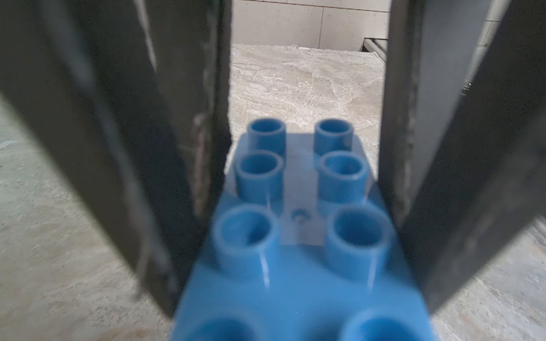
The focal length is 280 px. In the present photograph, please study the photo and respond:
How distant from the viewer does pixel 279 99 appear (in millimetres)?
301

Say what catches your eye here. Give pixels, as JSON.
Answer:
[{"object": "blue brick", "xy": [302, 280]}]

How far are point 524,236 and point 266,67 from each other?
1.022ft

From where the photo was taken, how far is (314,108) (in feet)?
0.953

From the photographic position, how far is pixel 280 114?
277mm

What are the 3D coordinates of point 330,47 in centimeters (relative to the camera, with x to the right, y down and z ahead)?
(10.6, -20.6, 49.7)

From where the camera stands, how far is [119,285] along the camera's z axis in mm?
130

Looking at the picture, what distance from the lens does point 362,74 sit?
0.365 m

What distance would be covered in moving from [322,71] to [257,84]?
94 mm

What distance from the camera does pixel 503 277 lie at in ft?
0.436

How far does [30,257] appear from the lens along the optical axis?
139mm

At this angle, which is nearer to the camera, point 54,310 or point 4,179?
point 54,310

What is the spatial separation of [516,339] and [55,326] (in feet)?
0.626

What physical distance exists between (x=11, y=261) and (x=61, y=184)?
0.154 feet

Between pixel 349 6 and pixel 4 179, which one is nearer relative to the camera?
pixel 4 179

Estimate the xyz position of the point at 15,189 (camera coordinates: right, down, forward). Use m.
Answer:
(-0.139, 0.009, 0.169)

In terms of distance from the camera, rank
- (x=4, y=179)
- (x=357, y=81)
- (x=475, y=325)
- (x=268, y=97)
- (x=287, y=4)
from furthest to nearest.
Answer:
(x=287, y=4) > (x=357, y=81) > (x=268, y=97) > (x=4, y=179) > (x=475, y=325)

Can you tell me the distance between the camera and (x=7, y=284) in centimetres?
13.0
